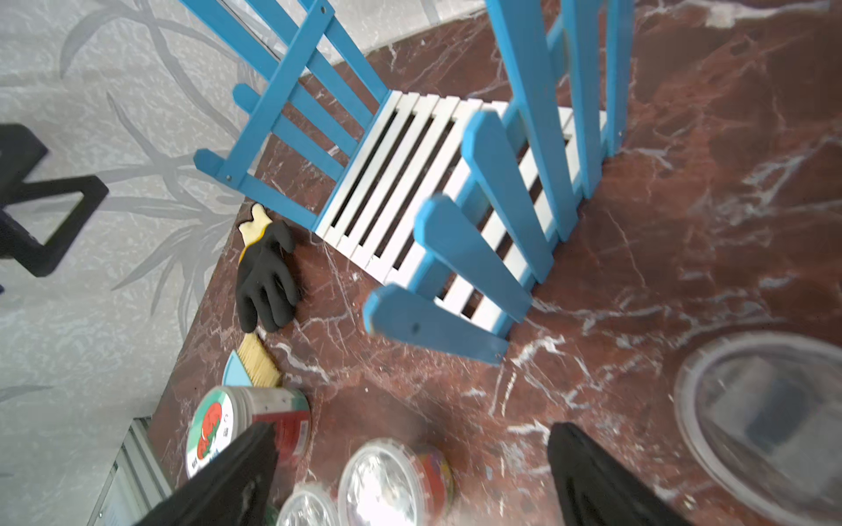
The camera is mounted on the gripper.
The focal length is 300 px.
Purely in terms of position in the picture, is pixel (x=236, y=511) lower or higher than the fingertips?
Lower.

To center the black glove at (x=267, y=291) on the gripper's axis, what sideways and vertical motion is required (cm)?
Left: 20.4 centimeters, down: 12.7 centimeters.

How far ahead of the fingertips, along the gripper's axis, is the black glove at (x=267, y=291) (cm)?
29.1 centimeters.

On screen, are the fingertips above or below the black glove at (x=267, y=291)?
Below.

